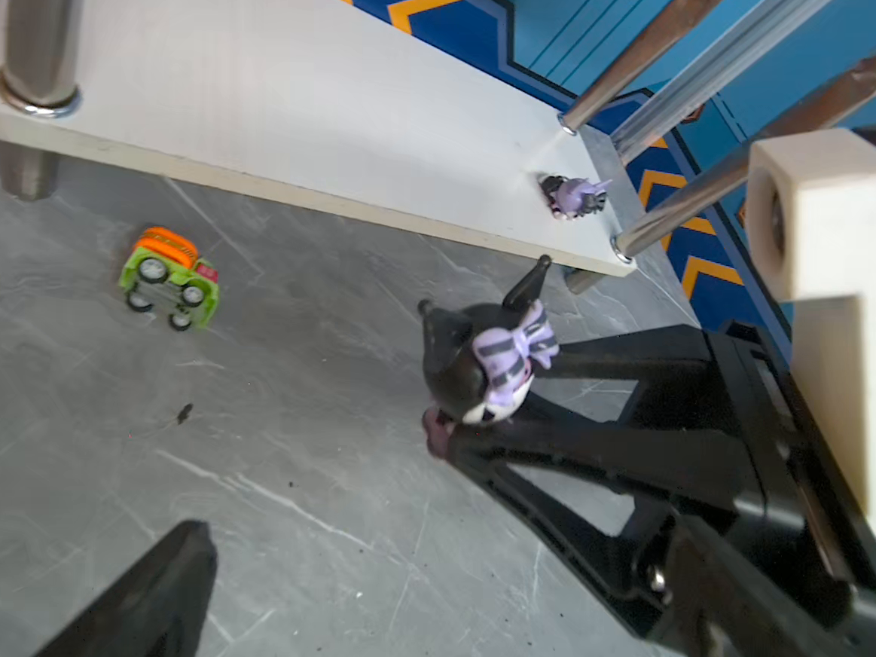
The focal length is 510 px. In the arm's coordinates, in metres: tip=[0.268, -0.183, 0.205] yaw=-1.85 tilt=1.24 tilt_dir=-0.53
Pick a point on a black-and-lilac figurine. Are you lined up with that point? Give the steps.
Black-and-lilac figurine: pixel (576, 197)
Going straight down, the gripper lands at: (161, 642)
Offset right in the picture ≈ 0.215 m
Offset up in the picture ≈ 0.294 m
Picture right, in the arm's axes = (cos(yaw), sin(yaw)) = (cos(-1.85), sin(-1.85)) = (-0.276, -0.961)
Picture up, in the arm's axes = (-sin(yaw), cos(yaw)) = (0.961, -0.276)
Move = offset right * picture right + offset up * picture up = 0.215 * (-0.276, -0.961) + 0.294 * (0.961, -0.276) = (0.223, -0.288) m
New position = tip + move = (0.268, -0.183) + (0.223, -0.288) = (0.491, -0.471) m
Distance to move = sqrt(0.223^2 + (-0.288)^2) = 0.364 m
Lined up (within 0.02 m)? 0.364 >= 0.02, so no
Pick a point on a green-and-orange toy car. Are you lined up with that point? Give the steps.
Green-and-orange toy car: pixel (169, 278)
Going straight down, the gripper lands at: (161, 642)
Offset right in the picture ≈ -0.048 m
Offset up in the picture ≈ 0.139 m
Picture right, in the arm's axes = (cos(yaw), sin(yaw)) = (cos(-1.85), sin(-1.85)) = (-0.276, -0.961)
Picture up, in the arm's axes = (-sin(yaw), cos(yaw)) = (0.961, -0.276)
Move = offset right * picture right + offset up * picture up = -0.048 * (-0.276, -0.961) + 0.139 * (0.961, -0.276) = (0.147, 0.008) m
New position = tip + move = (0.268, -0.183) + (0.147, 0.008) = (0.415, -0.175) m
Distance to move = sqrt(0.147^2 + 0.008^2) = 0.147 m
Lined up (within 0.02 m)? 0.147 >= 0.02, so no
